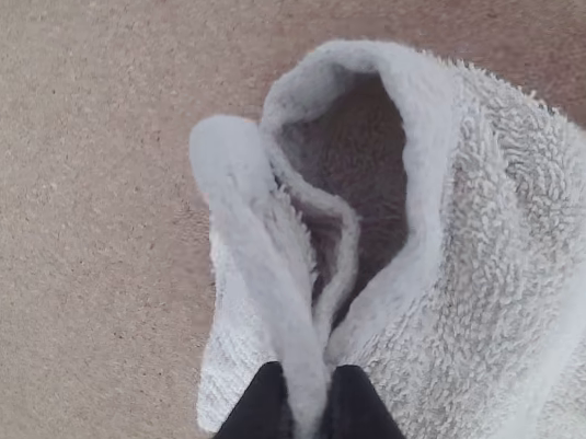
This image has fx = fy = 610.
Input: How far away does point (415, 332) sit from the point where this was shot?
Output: Point (415, 332) sits about 0.152 meters away.
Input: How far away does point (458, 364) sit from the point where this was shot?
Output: Point (458, 364) sits about 0.153 meters away.
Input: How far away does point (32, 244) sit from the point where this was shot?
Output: Point (32, 244) sits about 0.186 meters away.
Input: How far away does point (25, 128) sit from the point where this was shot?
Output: Point (25, 128) sits about 0.178 meters away.
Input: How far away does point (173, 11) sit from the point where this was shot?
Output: Point (173, 11) sits about 0.165 meters away.
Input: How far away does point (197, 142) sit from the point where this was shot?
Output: Point (197, 142) sits about 0.170 meters away.
